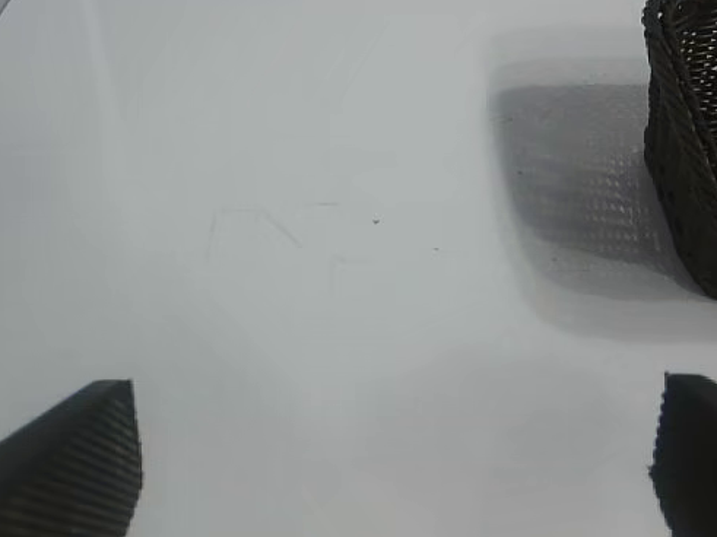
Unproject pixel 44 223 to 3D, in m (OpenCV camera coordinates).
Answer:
(-0.198, -0.029, 0.494)

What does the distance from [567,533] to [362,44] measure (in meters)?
0.390

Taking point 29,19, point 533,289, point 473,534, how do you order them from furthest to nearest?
1. point 29,19
2. point 533,289
3. point 473,534

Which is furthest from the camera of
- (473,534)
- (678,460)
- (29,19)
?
(29,19)

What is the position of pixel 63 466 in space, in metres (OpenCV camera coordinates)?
(-0.037, 0.025, 0.098)

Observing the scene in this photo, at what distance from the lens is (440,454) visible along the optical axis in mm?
396

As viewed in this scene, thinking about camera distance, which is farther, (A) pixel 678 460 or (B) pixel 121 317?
(B) pixel 121 317

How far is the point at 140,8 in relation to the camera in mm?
621

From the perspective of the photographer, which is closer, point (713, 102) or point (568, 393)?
point (568, 393)

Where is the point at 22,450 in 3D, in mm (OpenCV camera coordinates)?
(-41, 22, 96)

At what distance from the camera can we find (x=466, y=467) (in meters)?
0.392

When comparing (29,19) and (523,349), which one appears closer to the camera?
(523,349)

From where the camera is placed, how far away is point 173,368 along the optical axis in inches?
16.87

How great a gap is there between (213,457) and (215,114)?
0.850 ft

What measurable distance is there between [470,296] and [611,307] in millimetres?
85

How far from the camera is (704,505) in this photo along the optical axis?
10.8 centimetres

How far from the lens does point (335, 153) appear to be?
0.525 meters

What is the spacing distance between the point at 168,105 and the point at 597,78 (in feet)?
1.048

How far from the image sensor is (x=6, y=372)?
429mm

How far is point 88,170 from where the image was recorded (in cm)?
52.2

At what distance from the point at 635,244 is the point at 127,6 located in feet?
1.438

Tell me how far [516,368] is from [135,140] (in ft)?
1.003

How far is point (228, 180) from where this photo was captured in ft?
1.683
